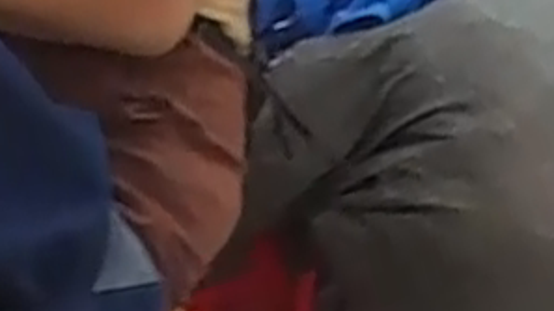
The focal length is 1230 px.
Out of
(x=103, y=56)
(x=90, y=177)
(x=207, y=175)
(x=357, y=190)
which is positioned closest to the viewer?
(x=90, y=177)

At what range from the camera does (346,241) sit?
1541mm

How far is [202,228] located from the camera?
93.7 cm

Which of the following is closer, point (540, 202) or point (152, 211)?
point (152, 211)

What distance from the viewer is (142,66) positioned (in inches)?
35.14

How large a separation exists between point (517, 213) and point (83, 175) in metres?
0.86

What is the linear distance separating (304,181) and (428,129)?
20.1 centimetres

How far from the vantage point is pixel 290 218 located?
1723 millimetres

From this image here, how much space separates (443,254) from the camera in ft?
4.90

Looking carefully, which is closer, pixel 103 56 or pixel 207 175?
pixel 103 56

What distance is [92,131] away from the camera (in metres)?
0.77

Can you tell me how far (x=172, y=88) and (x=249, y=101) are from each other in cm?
10.2

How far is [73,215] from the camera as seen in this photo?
72.0 cm

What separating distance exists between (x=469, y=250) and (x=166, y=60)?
0.69 meters

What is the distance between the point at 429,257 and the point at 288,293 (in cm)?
47.4

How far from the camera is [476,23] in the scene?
1447mm

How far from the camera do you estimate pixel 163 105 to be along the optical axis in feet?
3.10

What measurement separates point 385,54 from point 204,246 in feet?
2.12

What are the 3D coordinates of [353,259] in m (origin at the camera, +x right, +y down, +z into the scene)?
(0.095, 0.129, 1.525)

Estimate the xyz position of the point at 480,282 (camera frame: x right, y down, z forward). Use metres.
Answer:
(0.249, 0.155, 1.510)

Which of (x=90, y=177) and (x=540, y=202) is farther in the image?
(x=540, y=202)

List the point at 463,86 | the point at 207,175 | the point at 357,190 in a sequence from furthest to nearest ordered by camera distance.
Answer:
the point at 357,190
the point at 463,86
the point at 207,175

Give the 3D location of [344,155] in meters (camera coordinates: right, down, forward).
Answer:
(0.087, 0.000, 1.590)
